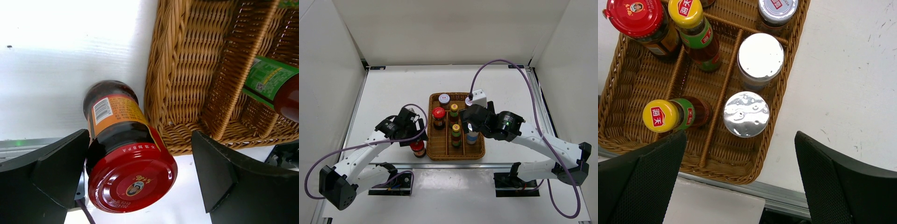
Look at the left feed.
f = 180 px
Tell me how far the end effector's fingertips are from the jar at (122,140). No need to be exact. Roughly 3 centimetres.
